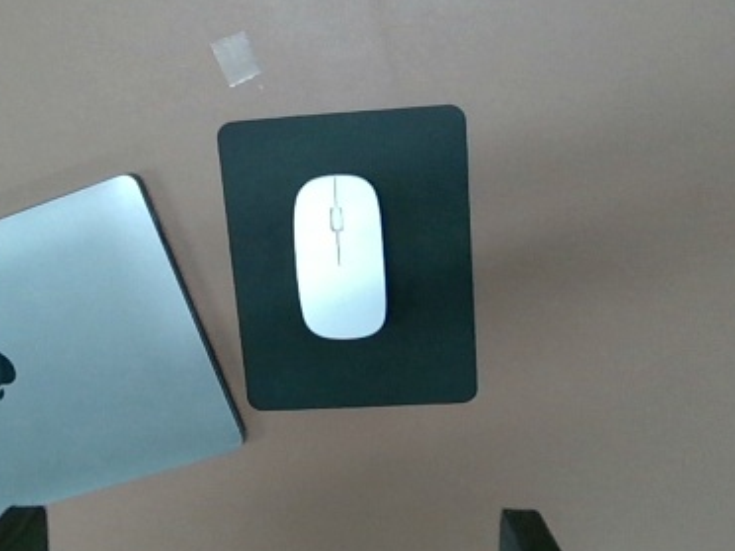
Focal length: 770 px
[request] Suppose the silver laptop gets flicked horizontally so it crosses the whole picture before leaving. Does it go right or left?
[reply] right
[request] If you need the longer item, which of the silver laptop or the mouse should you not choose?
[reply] the mouse
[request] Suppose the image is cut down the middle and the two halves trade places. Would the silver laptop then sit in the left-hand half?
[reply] no
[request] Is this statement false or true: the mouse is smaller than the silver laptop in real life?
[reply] true
